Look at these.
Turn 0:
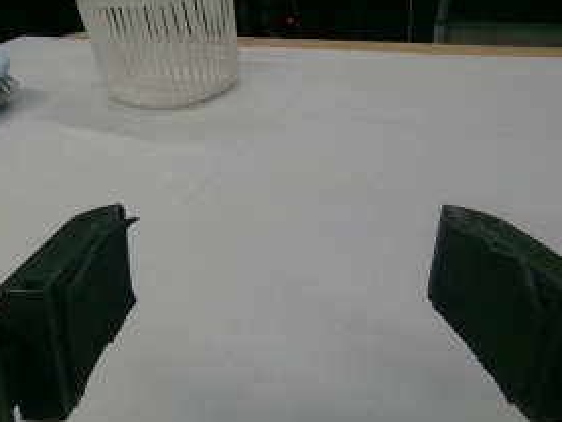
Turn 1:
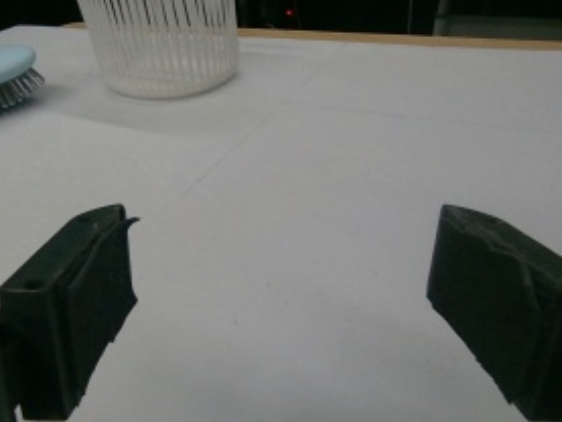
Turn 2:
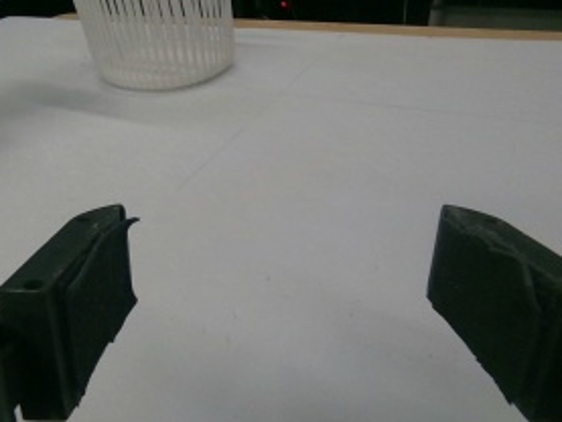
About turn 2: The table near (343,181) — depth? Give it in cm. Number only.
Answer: 23.9
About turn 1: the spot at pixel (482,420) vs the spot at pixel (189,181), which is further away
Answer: spot at pixel (189,181)
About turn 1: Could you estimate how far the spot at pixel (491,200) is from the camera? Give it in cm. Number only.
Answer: 22.7
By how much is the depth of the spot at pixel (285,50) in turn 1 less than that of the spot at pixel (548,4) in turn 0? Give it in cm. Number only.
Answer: 104.1
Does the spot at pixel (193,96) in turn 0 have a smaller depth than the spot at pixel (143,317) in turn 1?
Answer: no
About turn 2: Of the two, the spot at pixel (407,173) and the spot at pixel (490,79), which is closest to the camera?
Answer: spot at pixel (407,173)
